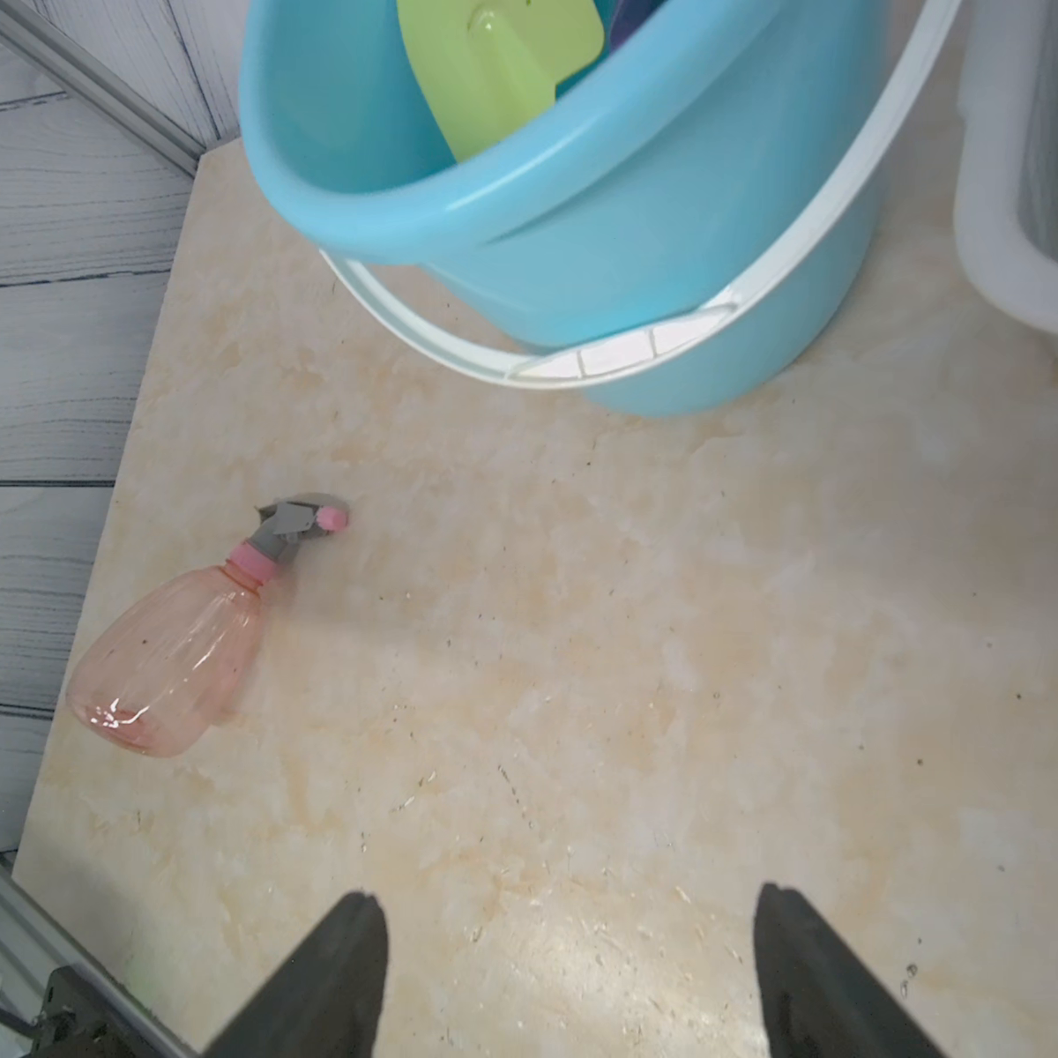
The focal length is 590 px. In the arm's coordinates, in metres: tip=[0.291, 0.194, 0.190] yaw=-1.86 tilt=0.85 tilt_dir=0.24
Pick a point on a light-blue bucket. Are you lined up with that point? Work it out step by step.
Light-blue bucket: at (656, 233)
Where the gripper would land, going straight down: (787, 791)
Gap right in the picture ≈ 0.005 m, ignoring height (the point only appears left of the landing spot because of the viewpoint)
Gap up in the picture ≈ 0.140 m
Picture right, in the arm's axes = (cos(yaw), sin(yaw)) = (cos(-1.86), sin(-1.86)) = (-0.285, -0.958)
Picture up, in the arm's axes = (-sin(yaw), cos(yaw)) = (0.958, -0.285)
Move = gap right × picture right + gap up × picture up = 0.005 × (-0.285, -0.958) + 0.140 × (0.958, -0.285) = (0.133, -0.045) m
Target = tip + move = (0.291, 0.194) + (0.133, -0.045) = (0.424, 0.149) m
Distance to move = √(0.133² + (-0.045)²) = 0.140 m
Lined up (within 0.02 m)? 0.140 ≥ 0.02, so no
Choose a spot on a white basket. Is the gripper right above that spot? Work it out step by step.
White basket: at (991, 204)
Where the gripper would land, going straight down: (787, 791)
Gap right in the picture ≈ 0.080 m
Gap up in the picture ≈ 0.144 m
Picture right, in the arm's axes = (cos(yaw), sin(yaw)) = (cos(-1.86), sin(-1.86)) = (-0.285, -0.958)
Picture up, in the arm's axes = (-sin(yaw), cos(yaw)) = (0.958, -0.285)
Move = gap right × picture right + gap up × picture up = 0.080 × (-0.285, -0.958) + 0.144 × (0.958, -0.285) = (0.115, -0.118) m
Target = tip + move = (0.291, 0.194) + (0.115, -0.118) = (0.406, 0.076) m
Distance to move = √(0.115² + (-0.118)²) = 0.165 m
Lined up (within 0.02 m)? 0.165 ≥ 0.02, so no
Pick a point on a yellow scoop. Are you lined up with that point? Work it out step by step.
Yellow scoop: at (491, 53)
Where the gripper would land, going straight down: (787, 791)
Gap right in the picture ≈ -0.055 m
Gap up in the picture ≈ 0.238 m
Picture right, in the arm's axes = (cos(yaw), sin(yaw)) = (cos(-1.86), sin(-1.86)) = (-0.285, -0.958)
Picture up, in the arm's axes = (-sin(yaw), cos(yaw)) = (0.958, -0.285)
Move = gap right × picture right + gap up × picture up = -0.055 × (-0.285, -0.958) + 0.238 × (0.958, -0.285) = (0.244, -0.015) m
Target = tip + move = (0.291, 0.194) + (0.244, -0.015) = (0.535, 0.179) m
Distance to move = √(0.244² + (-0.015)²) = 0.244 m
Lined up (within 0.02 m)? 0.244 ≥ 0.02, so no
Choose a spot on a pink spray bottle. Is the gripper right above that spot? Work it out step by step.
Pink spray bottle: at (151, 689)
Where the gripper would land, going straight down: (787, 791)
Gap right in the picture ≈ -0.367 m
Gap up in the picture ≈ 0.042 m
Picture right, in the arm's axes = (cos(yaw), sin(yaw)) = (cos(-1.86), sin(-1.86)) = (-0.285, -0.958)
Picture up, in the arm's axes = (-sin(yaw), cos(yaw)) = (0.958, -0.285)
Move = gap right × picture right + gap up × picture up = -0.367 × (-0.285, -0.958) + 0.042 × (0.958, -0.285) = (0.145, 0.340) m
Target = tip + move = (0.291, 0.194) + (0.145, 0.340) = (0.436, 0.534) m
Distance to move = √(0.145² + 0.340²) = 0.370 m
Lined up (within 0.02 m)? 0.370 ≥ 0.02, so no
